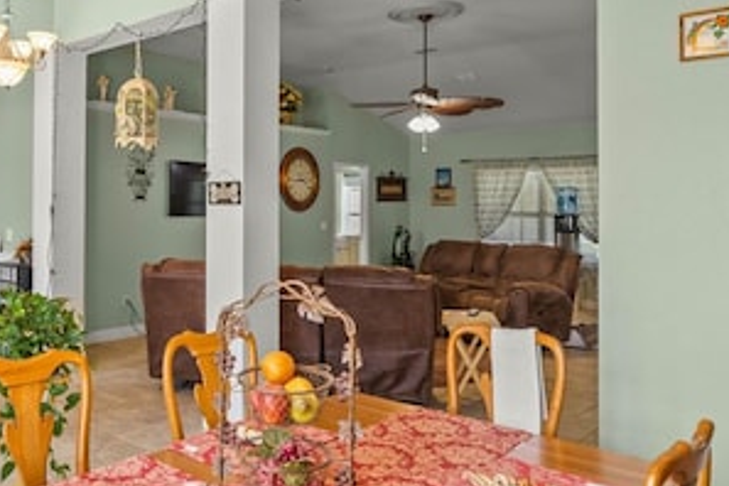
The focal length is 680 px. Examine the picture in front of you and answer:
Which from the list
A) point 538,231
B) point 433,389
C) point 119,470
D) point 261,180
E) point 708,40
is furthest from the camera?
point 538,231

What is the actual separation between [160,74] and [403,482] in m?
6.38

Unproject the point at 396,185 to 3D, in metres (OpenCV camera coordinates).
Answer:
(0.37, -0.87, 10.39)

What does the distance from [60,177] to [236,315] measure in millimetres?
4683

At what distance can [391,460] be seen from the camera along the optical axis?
6.12ft

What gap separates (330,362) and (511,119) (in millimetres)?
5420

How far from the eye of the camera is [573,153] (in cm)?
962

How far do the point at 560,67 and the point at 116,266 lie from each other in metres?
4.99

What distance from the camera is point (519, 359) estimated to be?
95.5 inches

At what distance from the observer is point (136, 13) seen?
4.87 m

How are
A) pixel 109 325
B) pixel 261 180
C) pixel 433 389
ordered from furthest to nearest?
pixel 109 325 → pixel 433 389 → pixel 261 180

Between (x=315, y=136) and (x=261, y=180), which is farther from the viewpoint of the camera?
(x=315, y=136)

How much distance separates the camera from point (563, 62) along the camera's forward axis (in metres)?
7.43

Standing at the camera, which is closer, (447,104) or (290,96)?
(447,104)

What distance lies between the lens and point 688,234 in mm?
2791

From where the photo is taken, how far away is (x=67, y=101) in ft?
18.3

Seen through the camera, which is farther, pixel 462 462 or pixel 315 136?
pixel 315 136

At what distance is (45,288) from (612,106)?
465cm

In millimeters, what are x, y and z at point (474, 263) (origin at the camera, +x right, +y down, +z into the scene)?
(1289, 242, 9288)

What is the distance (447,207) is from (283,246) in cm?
297

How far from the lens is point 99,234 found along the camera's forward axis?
21.3 feet

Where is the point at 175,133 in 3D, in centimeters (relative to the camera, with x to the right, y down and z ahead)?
(-208, -120, 720)

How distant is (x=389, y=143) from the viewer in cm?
1028
